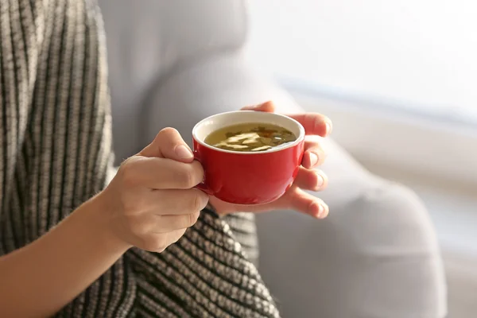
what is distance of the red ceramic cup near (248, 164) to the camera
708 mm
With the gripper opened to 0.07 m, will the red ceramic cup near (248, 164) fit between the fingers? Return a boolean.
false
